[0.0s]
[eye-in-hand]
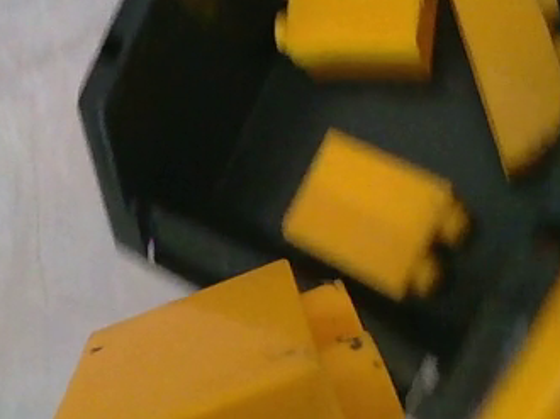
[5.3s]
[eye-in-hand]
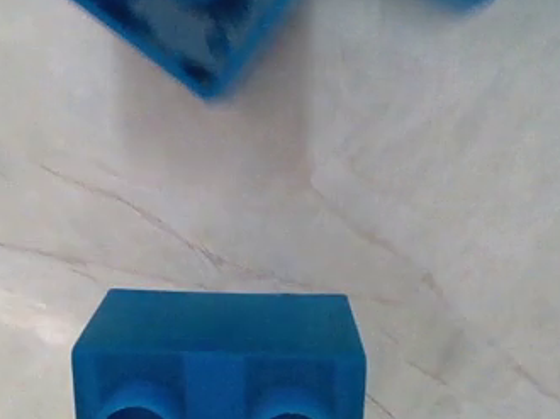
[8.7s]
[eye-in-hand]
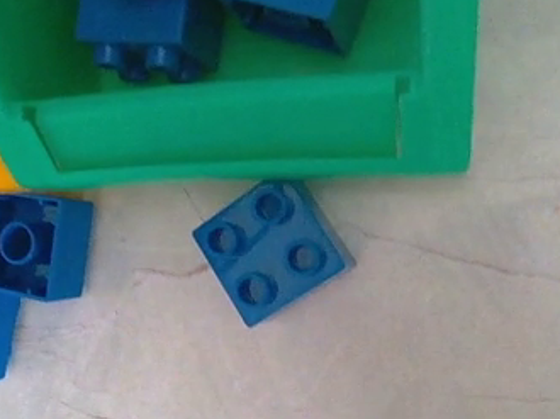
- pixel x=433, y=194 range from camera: 19 centimetres.
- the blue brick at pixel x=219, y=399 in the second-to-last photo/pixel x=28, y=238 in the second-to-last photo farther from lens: Pixel x=28, y=238 in the second-to-last photo.
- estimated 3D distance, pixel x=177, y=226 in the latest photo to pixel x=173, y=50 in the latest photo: 6 centimetres.
